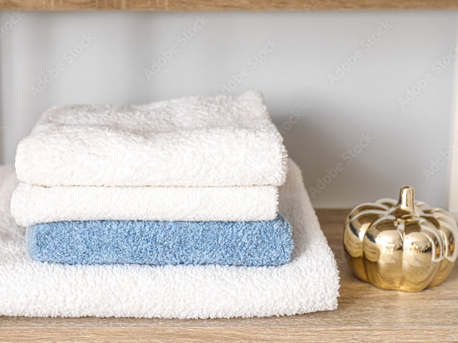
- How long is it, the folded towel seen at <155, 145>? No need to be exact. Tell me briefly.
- I'd put the folded towel seen at <155, 145> at 0.23 m.
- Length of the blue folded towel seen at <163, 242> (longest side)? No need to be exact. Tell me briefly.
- Maybe 0.23 m.
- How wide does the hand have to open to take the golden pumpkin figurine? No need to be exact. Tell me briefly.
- About 0.11 m, judging by the image.
